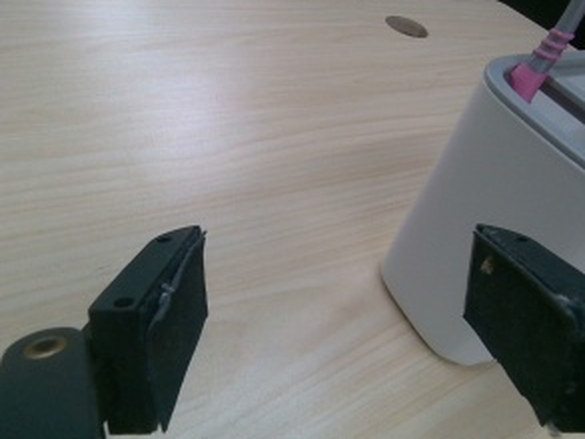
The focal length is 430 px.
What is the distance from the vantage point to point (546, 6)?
757 millimetres

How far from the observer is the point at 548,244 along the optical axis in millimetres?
134

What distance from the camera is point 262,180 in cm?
25.0

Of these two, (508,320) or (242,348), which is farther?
(242,348)

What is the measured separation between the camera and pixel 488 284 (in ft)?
0.293

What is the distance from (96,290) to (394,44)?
36.1 centimetres

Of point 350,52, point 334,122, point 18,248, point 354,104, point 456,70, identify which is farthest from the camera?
point 456,70

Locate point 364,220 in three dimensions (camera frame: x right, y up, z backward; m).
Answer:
(0.041, -0.001, -0.245)

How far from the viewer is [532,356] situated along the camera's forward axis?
7.5 centimetres

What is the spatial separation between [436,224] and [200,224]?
11.3cm

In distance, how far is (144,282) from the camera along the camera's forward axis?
0.246 feet

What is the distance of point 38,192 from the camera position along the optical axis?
0.210m

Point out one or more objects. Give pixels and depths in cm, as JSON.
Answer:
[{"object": "pink toothbrush handle", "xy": [540, 62], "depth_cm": 14.7}, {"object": "holder", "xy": [574, 178], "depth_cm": 12.0}]

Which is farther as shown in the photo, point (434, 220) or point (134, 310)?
point (434, 220)

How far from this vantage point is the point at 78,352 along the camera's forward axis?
0.210 ft

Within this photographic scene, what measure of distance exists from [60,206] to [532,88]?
20.6 cm

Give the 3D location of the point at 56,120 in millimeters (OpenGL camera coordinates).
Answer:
(-133, 56, -246)

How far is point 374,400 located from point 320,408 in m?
0.024
